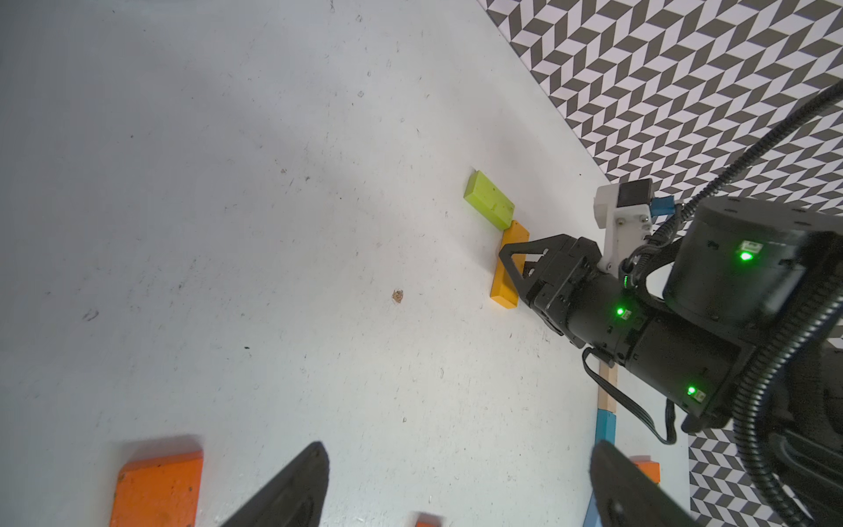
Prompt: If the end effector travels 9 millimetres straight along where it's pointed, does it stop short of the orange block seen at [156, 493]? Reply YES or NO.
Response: YES

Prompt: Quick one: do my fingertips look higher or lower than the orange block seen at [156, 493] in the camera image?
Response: In the camera image, the fingertips appear higher than the orange block seen at [156, 493].

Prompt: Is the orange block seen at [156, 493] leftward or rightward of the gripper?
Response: Easy: left.

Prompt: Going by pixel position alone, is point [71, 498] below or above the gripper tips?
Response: In the photo, point [71, 498] is below the gripper tips.

